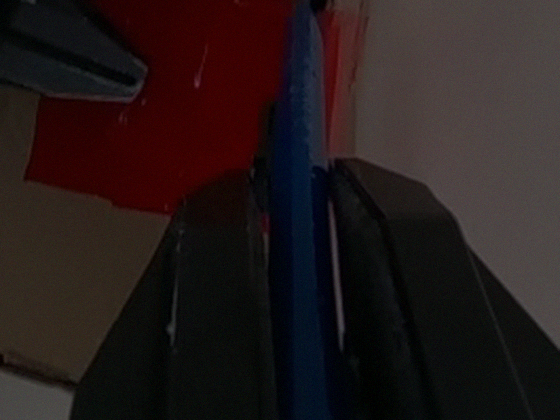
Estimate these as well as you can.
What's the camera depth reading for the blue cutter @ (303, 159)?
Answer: About 3.7 inches from the camera.
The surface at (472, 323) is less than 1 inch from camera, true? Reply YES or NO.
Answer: NO
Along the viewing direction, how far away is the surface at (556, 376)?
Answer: I'd say 2.6 inches.
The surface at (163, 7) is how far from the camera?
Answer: I'd estimate 6.5 inches.
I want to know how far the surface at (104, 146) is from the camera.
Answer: Its depth is about 6.7 inches.
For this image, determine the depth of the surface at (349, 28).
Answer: Maybe 7.1 inches.
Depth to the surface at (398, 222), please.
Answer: I'd estimate 3.0 inches.
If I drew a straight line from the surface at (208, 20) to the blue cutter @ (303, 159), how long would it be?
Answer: Estimated: 3.1 inches.
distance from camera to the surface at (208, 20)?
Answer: The depth is 6.4 inches.
